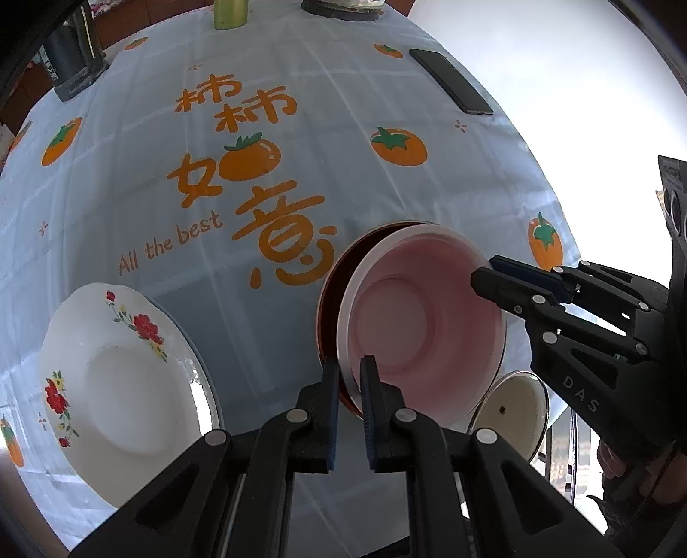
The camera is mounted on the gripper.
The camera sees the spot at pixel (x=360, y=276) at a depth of 12 centimeters.
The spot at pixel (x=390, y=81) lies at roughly 25 centimeters from the camera.
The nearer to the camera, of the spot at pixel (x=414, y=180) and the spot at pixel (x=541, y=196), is the spot at pixel (x=414, y=180).
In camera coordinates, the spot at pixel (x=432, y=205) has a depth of 23 centimeters.
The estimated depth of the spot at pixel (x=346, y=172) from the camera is 22 centimeters.
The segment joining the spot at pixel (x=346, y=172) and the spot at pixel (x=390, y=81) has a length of 18 centimeters.
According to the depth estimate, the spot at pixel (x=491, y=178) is 26 centimeters from the camera.
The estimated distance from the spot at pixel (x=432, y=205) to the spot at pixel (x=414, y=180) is 3 centimeters.
